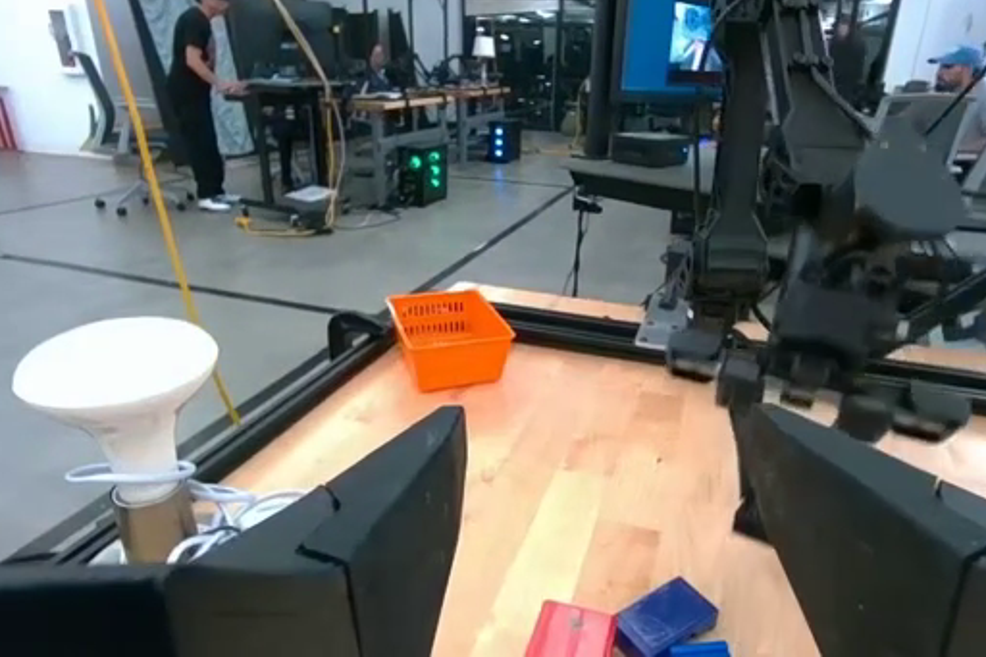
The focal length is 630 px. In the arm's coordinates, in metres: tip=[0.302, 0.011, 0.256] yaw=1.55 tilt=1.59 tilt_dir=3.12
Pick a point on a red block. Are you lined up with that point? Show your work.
Red block: at (565, 625)
Spot straight below the gripper: below the image
Error right in the image ~ 0.014 m
Error up in the image ~ 0.183 m
Image right, in the arm's axes = (cos(yaw), sin(yaw)) = (cos(1.55), sin(1.55)) = (0.021, 1.000)
Image up, in the arm's axes = (-sin(yaw), cos(yaw)) = (-1.000, 0.021)
Move = error right * image right + error up * image up = 0.014 * (0.021, 1.000) + 0.183 * (-1.000, 0.021) = (-0.183, 0.018) m
Goal = tip + move = (0.302, 0.011) + (-0.183, 0.018) = (0.119, 0.029) m
Distance to move = sqrt((-0.183)**2 + 0.018**2) = 0.184 m
Lined up (within 0.02 m)? 0.184 >= 0.02, so no
